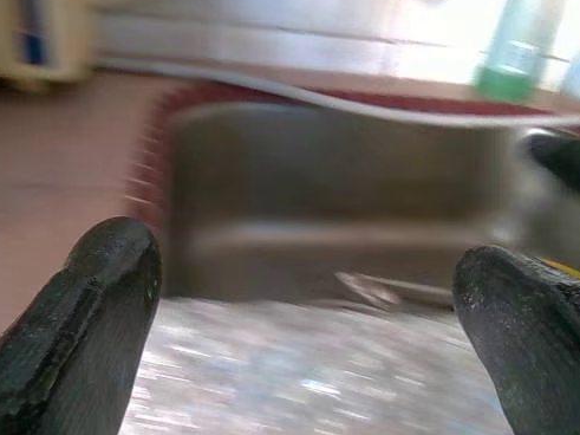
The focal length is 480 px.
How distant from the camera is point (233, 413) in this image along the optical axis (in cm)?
11.3

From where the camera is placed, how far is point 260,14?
46.7cm

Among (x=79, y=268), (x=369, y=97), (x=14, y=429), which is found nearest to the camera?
(x=14, y=429)

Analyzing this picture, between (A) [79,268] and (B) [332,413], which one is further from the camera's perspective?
(B) [332,413]

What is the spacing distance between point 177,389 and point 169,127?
10.76 inches

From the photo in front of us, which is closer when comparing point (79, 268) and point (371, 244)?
point (79, 268)

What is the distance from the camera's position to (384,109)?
44.1cm

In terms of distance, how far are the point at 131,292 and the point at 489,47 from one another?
19.74 inches

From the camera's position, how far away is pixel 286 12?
471 mm

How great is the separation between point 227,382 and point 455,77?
50.9cm

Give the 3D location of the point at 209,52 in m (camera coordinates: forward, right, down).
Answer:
(0.475, -0.080, -0.165)

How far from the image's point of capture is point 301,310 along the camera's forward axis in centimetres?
13.9

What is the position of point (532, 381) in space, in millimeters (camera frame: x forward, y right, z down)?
(76, 39, 27)

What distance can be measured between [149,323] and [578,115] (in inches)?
20.68

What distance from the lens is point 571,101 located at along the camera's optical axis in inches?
20.37

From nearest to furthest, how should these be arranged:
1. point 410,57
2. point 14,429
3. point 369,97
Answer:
point 14,429, point 369,97, point 410,57

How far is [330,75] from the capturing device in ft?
1.631

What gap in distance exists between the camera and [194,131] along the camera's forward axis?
0.396 metres

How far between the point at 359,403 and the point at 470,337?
0.035 meters

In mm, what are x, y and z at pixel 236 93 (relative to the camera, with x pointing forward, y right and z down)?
(420, -47, -109)

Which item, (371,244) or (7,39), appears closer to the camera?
(7,39)

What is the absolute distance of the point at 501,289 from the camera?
0.286ft

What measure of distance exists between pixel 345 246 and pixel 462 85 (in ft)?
0.738
